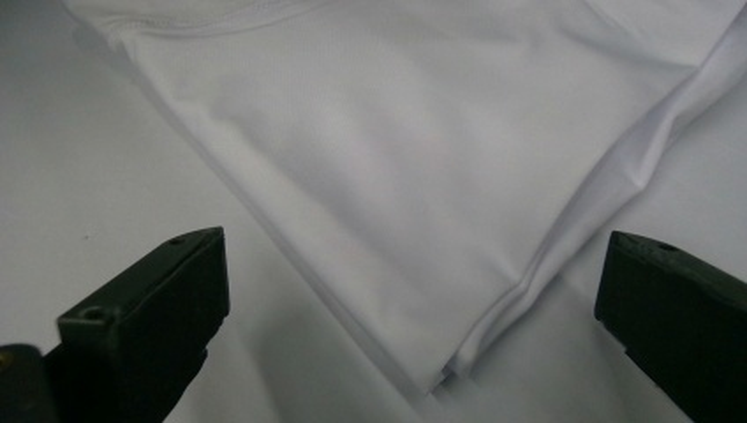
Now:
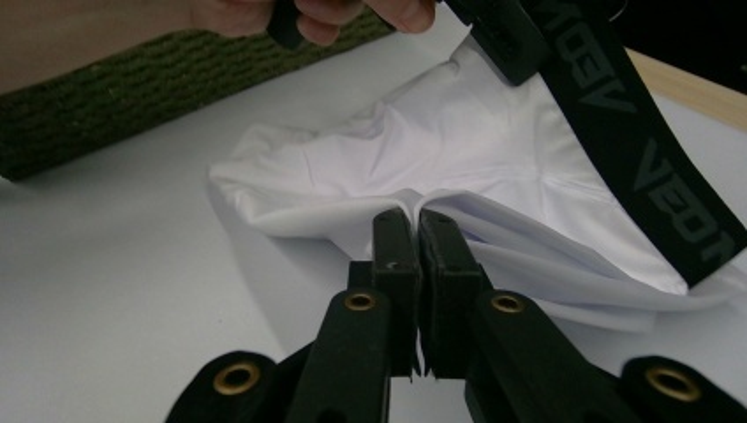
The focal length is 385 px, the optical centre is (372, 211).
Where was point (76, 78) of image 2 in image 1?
out of view
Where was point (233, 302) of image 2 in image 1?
[106, 207]
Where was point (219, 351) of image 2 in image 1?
[79, 284]
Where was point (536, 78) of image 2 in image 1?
moved
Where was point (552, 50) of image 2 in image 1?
moved
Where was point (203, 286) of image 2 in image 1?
[60, 190]
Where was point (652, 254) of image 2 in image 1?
out of view
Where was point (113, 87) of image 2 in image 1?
out of view
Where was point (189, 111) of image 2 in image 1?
out of view
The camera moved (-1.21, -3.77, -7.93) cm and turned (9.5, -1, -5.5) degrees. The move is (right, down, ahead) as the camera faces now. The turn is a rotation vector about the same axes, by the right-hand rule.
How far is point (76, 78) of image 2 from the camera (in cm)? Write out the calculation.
In image 1: out of view, so can't triangulate
Depth ≈ 26.4 cm
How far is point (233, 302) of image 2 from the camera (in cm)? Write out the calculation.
In image 1: (106, 207)
Lens distortion: small
With the camera's turn undone = (106, 207) rotated by (-9.5, 1, 5.5) degrees = (113, 246)
Disparity in x = 113 - 233 = -120 px
Pixels from centre = 113 - 372 = -259 px
Depth = (focal length * move right - pixels from centre * move ahead) / disparity = (385 * (-1.21) - (-259) * (-7.93)) / (-120) = (-465.85 - 2053.87) / (-120) = -2519.72 / (-120) = 21.0 cm
